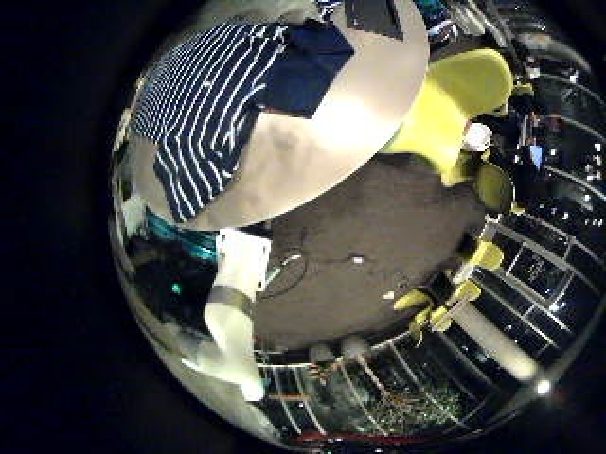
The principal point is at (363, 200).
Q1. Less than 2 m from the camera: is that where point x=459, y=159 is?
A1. yes

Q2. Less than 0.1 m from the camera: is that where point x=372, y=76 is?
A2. no

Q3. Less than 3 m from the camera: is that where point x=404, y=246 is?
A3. yes

